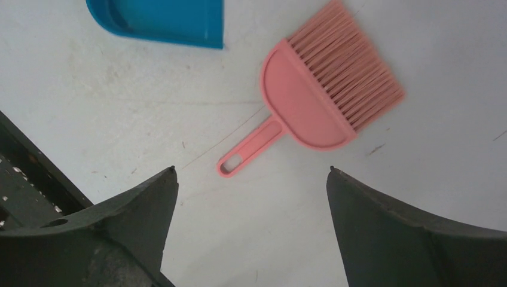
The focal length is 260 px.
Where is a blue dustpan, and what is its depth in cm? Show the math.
Location: (171, 21)
Edge pixels: (99, 24), (222, 24)
Span in pixels = 222 - 99 = 123 px
Actual span ~ 10.6 cm
Distance = focal length * actual span / span in pixels = 260 * 10.6 / 123 = 22.4 cm
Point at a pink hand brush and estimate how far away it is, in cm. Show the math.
Location: (332, 88)
Edge pixels: (217, 170), (372, 46)
Span in pixels = sqrt((372 - 217)**2 + (170 - 46)**2) = 198 px
Actual span ~ 19.5 cm
Distance = focal length * actual span / span in pixels = 260 * 19.5 / 198 = 25.6 cm
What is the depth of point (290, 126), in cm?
26.0
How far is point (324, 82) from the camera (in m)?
0.252
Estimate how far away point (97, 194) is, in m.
0.264
